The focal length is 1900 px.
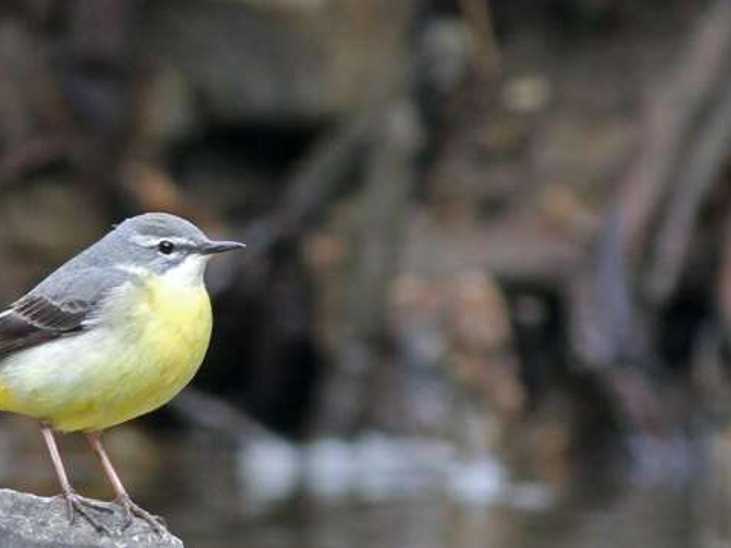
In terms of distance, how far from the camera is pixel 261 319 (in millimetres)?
13790

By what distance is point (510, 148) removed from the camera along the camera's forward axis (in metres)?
15.3

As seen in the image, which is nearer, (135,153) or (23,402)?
(23,402)

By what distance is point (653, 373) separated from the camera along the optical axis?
13.9 m

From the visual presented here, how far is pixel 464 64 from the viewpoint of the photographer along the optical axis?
1460 cm

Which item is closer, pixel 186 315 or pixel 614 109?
pixel 186 315

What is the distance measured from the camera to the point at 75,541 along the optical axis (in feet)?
17.9

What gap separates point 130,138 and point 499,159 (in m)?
3.09

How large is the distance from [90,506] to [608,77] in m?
10.5

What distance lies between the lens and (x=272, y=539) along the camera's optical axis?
32.6ft

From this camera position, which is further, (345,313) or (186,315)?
(345,313)

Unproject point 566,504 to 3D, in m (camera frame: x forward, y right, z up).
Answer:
(11.59, 1.22, -1.40)

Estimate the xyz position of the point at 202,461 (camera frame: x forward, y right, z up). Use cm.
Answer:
(1320, -114, -131)

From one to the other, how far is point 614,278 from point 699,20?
2459 millimetres

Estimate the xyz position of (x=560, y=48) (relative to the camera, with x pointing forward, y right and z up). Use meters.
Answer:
(15.71, 1.60, 1.85)

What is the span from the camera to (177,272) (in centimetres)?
611

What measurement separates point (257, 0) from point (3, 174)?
7.39 feet

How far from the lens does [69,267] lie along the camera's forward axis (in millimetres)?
6342

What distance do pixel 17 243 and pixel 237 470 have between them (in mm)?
2473

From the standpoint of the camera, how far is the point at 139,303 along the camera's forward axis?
232 inches

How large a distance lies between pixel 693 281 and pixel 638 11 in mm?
2476
